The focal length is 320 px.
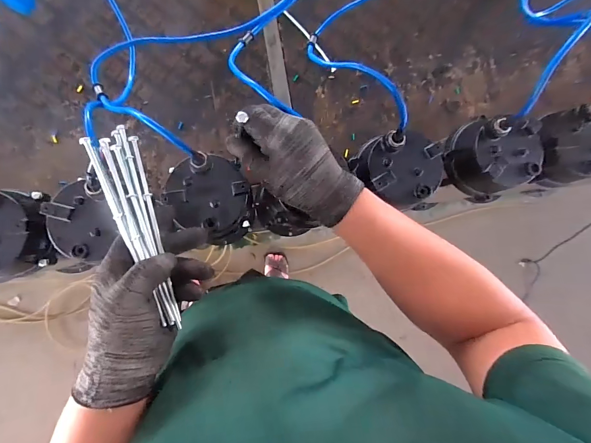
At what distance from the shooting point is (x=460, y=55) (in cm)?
78.1

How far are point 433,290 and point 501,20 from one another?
0.758 metres

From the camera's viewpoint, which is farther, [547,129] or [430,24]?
[430,24]

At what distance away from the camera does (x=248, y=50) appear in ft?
2.204

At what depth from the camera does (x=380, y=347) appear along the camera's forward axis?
0.350 metres

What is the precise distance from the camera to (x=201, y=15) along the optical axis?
692 mm

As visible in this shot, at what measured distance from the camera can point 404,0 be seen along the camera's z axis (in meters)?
0.749

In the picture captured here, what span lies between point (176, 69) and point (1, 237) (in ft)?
1.527

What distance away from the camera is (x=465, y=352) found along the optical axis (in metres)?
0.369

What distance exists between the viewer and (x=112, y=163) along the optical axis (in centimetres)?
29.9

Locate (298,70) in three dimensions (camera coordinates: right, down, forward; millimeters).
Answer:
(4, -338, 706)

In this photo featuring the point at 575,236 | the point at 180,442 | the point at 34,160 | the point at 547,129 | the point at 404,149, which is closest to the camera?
the point at 180,442

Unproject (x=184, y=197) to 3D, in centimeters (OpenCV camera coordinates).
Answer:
(-14.9, -3.2, 41.2)

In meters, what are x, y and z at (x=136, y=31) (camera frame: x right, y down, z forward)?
(-0.348, -0.411, 0.657)

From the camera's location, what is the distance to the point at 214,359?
31.0 cm

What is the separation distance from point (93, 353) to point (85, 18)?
0.710 metres

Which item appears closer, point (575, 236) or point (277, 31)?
point (277, 31)

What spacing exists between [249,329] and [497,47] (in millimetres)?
876

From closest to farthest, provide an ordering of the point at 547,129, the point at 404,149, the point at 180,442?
the point at 180,442, the point at 404,149, the point at 547,129

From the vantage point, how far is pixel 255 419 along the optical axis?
0.250m

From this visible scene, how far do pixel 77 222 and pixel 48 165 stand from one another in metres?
0.354

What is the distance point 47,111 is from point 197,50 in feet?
1.109
